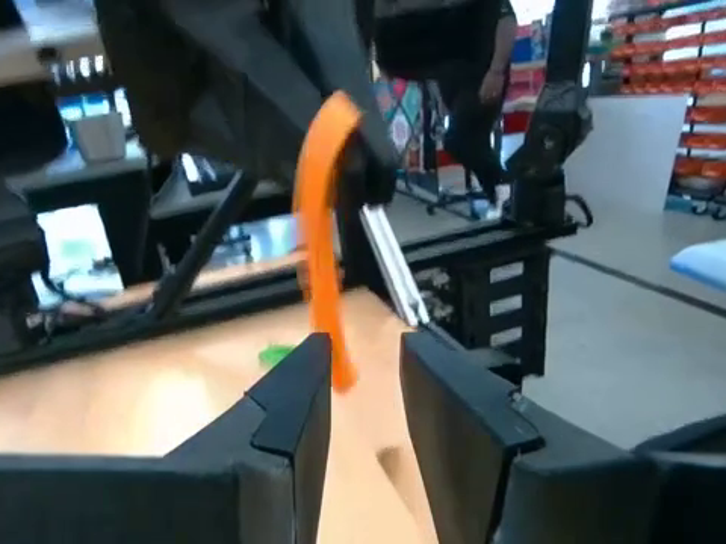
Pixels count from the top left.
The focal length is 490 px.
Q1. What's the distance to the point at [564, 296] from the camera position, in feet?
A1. approx. 7.3 ft

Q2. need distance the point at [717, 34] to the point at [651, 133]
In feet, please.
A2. approx. 2.0 ft

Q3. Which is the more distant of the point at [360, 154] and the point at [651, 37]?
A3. the point at [651, 37]

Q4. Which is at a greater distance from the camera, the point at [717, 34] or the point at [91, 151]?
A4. the point at [717, 34]

